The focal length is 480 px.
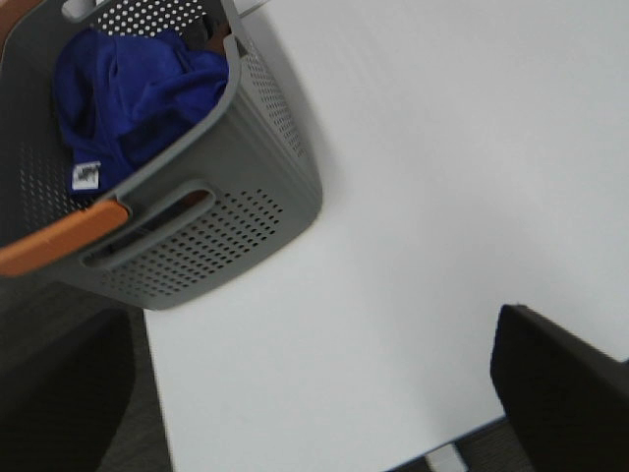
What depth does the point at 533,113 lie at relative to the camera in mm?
448

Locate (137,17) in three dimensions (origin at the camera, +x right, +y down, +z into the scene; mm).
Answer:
(-218, -245, 608)

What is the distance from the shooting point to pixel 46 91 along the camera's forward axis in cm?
58.1

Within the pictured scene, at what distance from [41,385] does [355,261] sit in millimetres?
381

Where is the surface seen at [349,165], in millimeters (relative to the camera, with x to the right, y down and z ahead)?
(38, -51, 501)

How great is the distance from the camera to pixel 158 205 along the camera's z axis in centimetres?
35.9

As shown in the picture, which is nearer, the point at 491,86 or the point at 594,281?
the point at 594,281

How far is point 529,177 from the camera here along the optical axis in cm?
42.3

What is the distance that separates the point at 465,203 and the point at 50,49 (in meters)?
0.516

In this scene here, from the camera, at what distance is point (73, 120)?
0.561m

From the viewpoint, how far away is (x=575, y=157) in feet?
1.361

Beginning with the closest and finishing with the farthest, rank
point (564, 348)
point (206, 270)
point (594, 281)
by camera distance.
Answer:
point (564, 348) < point (594, 281) < point (206, 270)

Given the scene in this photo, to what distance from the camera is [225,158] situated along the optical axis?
36.0cm

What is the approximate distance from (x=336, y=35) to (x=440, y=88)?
0.164 meters

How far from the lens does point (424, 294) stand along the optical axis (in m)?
0.415

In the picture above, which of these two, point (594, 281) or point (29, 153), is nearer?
point (594, 281)

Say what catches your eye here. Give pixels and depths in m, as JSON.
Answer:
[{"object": "grey perforated basket", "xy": [227, 226], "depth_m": 0.421}, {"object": "deep blue towel", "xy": [139, 93], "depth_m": 0.540}, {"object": "orange handle", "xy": [59, 241], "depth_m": 0.345}]

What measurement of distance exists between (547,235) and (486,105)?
0.144 metres
